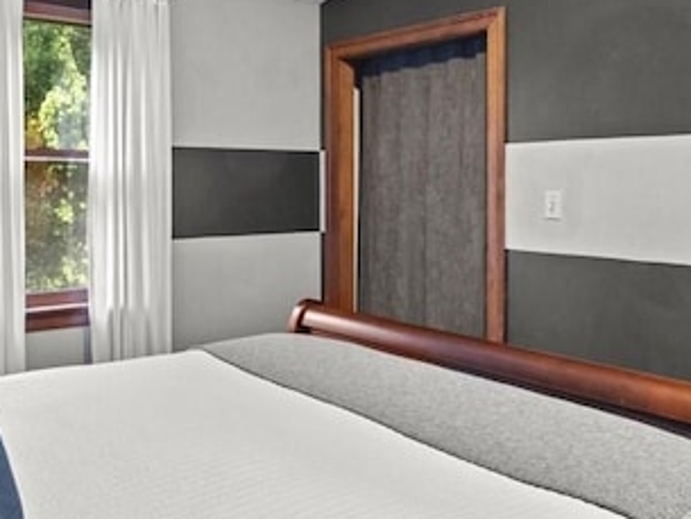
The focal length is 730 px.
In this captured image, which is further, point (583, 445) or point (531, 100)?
point (531, 100)

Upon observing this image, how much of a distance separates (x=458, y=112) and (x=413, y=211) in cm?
57

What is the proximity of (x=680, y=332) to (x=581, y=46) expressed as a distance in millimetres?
1150

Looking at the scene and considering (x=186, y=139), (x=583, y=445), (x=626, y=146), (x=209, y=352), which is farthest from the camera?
(x=186, y=139)

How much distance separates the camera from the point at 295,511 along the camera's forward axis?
1324 millimetres

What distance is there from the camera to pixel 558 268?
325 centimetres

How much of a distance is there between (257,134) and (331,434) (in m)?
2.43

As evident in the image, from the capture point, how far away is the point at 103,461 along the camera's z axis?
4.87 ft

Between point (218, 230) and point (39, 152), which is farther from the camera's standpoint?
point (218, 230)

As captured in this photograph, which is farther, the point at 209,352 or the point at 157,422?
the point at 209,352

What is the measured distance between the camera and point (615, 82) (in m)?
3.02

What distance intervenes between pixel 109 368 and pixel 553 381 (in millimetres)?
1242

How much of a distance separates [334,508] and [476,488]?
0.29m

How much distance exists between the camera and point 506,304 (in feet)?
11.2

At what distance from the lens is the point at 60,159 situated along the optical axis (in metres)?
3.13

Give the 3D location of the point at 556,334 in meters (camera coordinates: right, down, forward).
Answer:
(0.84, 0.29, 3.28)

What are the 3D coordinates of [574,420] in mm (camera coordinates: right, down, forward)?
(469, 334, 1721)

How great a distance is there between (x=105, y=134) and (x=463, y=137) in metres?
1.72

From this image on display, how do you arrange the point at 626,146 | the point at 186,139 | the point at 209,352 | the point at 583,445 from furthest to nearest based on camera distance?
the point at 186,139 > the point at 626,146 > the point at 209,352 > the point at 583,445

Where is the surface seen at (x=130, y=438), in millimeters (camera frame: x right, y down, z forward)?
(-488, 402, 1619)

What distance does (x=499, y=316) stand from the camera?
345cm

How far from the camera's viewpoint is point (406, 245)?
12.9 feet

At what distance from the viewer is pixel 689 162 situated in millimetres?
2868
